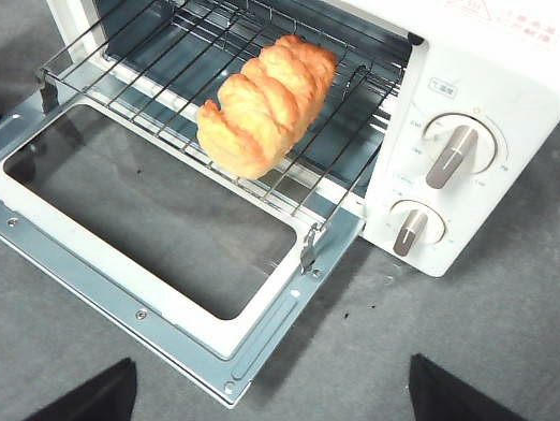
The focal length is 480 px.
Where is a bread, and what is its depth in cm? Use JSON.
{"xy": [269, 101], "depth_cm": 30.6}
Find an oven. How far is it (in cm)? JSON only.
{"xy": [93, 179], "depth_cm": 41.4}
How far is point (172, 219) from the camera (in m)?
0.398
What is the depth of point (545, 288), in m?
0.376
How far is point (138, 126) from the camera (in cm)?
37.8
